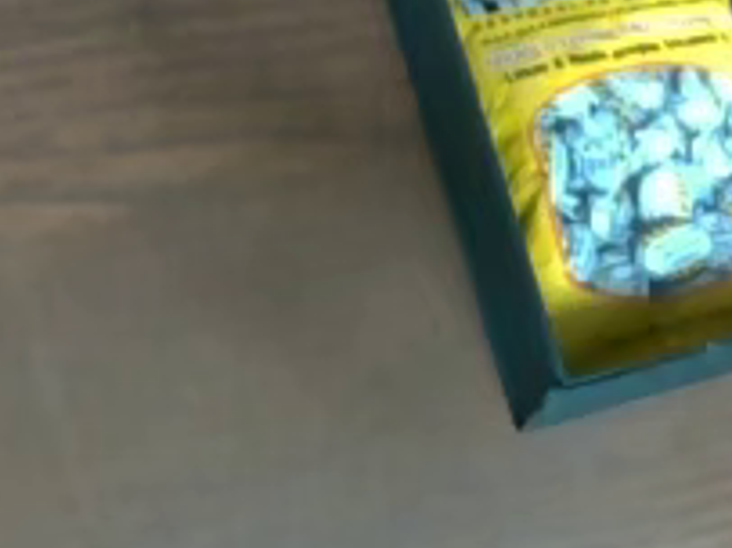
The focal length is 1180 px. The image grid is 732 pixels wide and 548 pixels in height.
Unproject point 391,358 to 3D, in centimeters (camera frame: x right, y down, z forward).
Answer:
(0.9, 2.9, 39.6)

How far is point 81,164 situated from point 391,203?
10.9 cm

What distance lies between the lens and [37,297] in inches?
15.92

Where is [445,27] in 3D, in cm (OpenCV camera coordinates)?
(2.4, -7.1, 34.5)

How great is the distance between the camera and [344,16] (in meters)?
0.43

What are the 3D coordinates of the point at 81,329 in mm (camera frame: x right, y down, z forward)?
(-96, 20, 402)

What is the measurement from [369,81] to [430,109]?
0.106 ft

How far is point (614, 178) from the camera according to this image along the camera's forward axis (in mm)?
377

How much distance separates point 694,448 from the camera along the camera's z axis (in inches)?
15.18

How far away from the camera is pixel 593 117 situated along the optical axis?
0.38 metres

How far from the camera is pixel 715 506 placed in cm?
38.1

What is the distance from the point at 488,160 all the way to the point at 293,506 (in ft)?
0.44

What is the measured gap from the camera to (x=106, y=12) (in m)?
0.43

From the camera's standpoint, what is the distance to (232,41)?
0.43m

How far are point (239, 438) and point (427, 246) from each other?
9.1 cm

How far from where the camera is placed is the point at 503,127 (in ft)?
1.27
